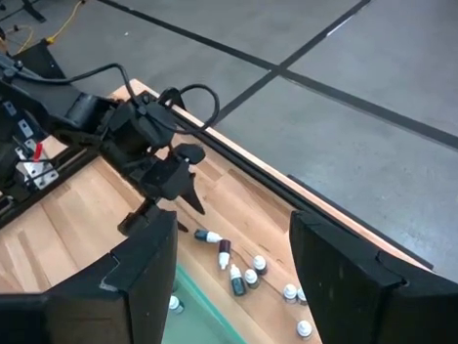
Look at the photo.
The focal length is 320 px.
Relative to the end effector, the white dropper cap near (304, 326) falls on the right.
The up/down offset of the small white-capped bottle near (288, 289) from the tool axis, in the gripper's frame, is 0.251m down.
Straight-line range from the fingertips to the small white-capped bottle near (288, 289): 0.376m.
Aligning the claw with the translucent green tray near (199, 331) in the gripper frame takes 0.026m to the left and 0.330m down.
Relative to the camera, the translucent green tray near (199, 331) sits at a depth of 0.470m.
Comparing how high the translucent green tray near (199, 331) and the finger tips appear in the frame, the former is lower.
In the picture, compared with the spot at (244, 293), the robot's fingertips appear higher.
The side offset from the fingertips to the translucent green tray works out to 0.026m to the left.
